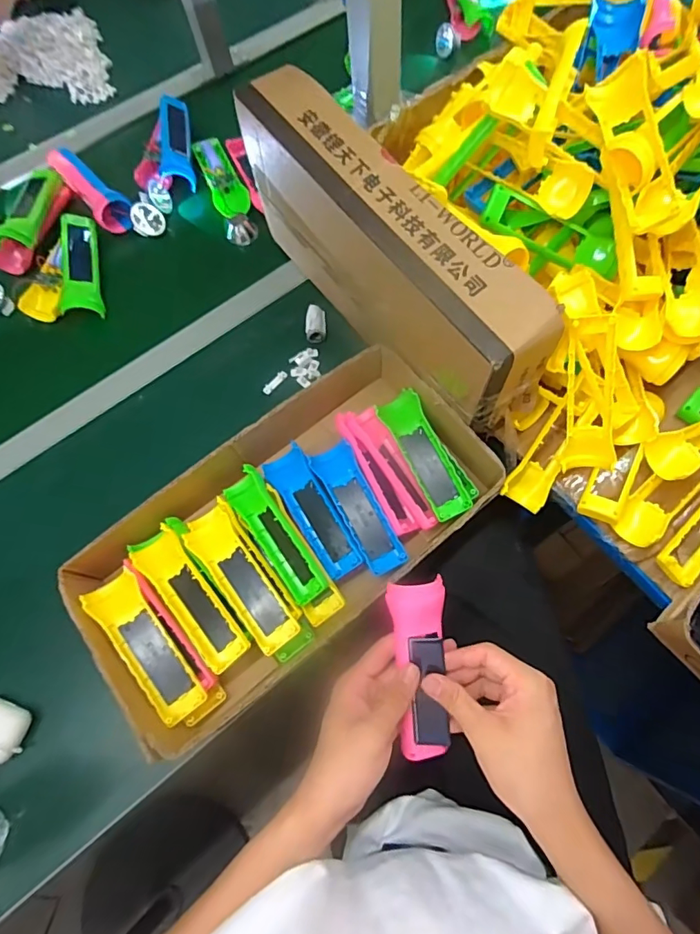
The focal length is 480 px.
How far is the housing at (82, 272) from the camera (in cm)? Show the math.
Endpoints: (83, 215), (81, 309)
True span ≈ 12.9 cm
Span in the image = sqrt((83 - 81)^2 + (309 - 215)^2) = 94 px
Depth = focal length * true span / span in the image = 480 * 12.9 / 94 = 65.9 cm
